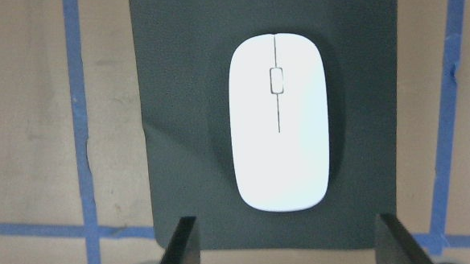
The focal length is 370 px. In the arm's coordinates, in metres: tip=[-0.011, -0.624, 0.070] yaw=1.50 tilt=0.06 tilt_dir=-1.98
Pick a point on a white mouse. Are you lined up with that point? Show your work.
White mouse: pixel (278, 109)
Going straight down, the gripper lands at: (284, 179)
Offset right in the picture: about -0.003 m
Offset up in the picture: about 0.043 m
Picture right, in the arm's axes = (cos(yaw), sin(yaw)) = (cos(1.50), sin(1.50)) = (0.071, 0.997)
Picture up, in the arm's axes = (-sin(yaw), cos(yaw)) = (-0.997, 0.071)
Move = offset right * picture right + offset up * picture up = -0.003 * (0.071, 0.997) + 0.043 * (-0.997, 0.071) = (-0.043, 0.000) m
Target = tip + move = (-0.011, -0.624) + (-0.043, 0.000) = (-0.054, -0.624) m
Length of the move = sqrt((-0.043)^2 + 0.000^2) = 0.043 m
Lined up (within 0.02 m)? 0.043 >= 0.02, so no
